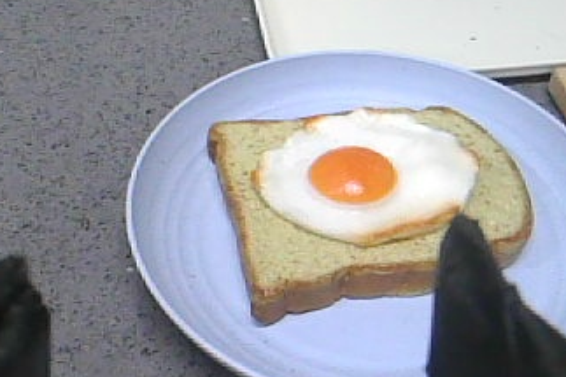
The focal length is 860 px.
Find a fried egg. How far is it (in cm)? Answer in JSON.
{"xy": [367, 177], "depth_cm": 40.0}
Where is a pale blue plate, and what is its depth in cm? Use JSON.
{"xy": [351, 358], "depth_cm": 36.3}
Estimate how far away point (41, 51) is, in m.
0.534
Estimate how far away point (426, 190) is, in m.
0.399
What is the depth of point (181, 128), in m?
0.444
